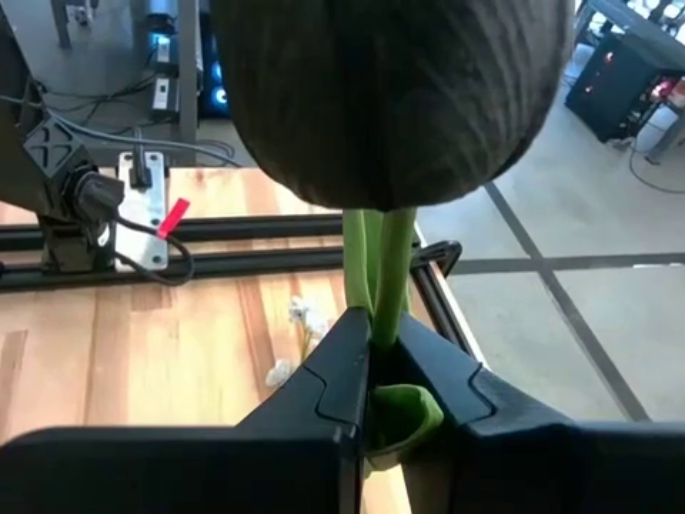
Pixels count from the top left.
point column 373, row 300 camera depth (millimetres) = 108
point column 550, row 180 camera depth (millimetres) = 2422
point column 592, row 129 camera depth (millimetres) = 2896
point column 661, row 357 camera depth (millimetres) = 1753
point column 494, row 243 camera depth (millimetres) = 1994
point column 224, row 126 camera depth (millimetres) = 2113
